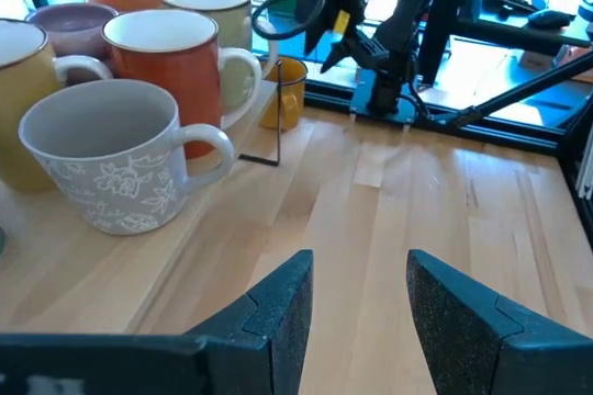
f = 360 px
[request] The grey mug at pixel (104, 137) would linger in the frame longest under a pan in which direction, right or left?
[reply] left
[request] Which half of the photo would you search to find the grey mug, right or left?
[reply] left
